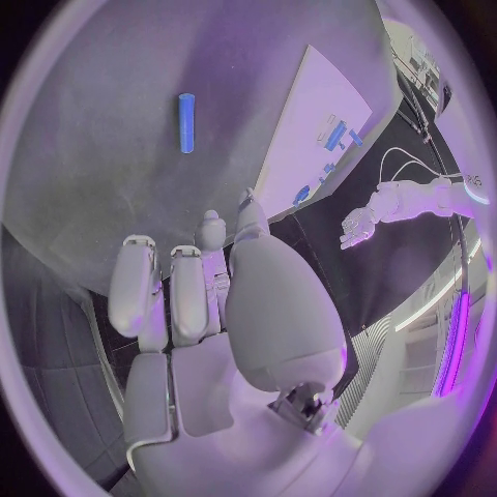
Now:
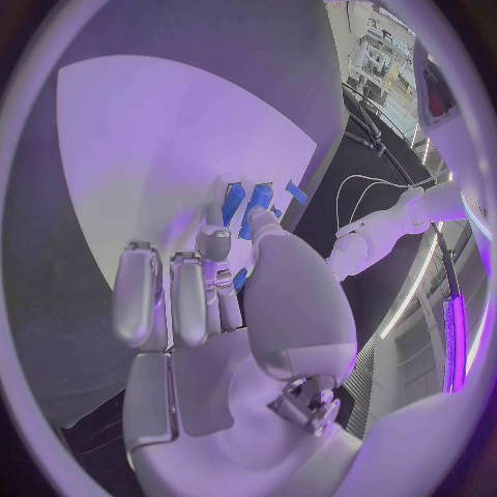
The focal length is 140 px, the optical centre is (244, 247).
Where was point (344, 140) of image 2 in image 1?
[396, 116]
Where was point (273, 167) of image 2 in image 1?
[347, 115]
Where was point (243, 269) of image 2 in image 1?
[309, 184]
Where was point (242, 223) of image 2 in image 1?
[329, 137]
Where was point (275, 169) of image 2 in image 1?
[347, 116]
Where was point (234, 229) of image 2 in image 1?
[324, 139]
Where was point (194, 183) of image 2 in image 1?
[322, 106]
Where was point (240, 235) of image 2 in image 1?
[326, 145]
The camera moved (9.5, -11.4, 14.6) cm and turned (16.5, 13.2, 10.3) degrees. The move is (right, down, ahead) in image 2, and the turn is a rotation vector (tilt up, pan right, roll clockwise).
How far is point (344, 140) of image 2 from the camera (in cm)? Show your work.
In image 1: (396, 116)
Lens distortion: too large to triangulate
Depth by eye ≈ 51.0 cm
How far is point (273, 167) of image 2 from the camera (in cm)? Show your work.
In image 1: (347, 115)
Lens distortion: too large to triangulate
Depth by eye ≈ 17.9 cm
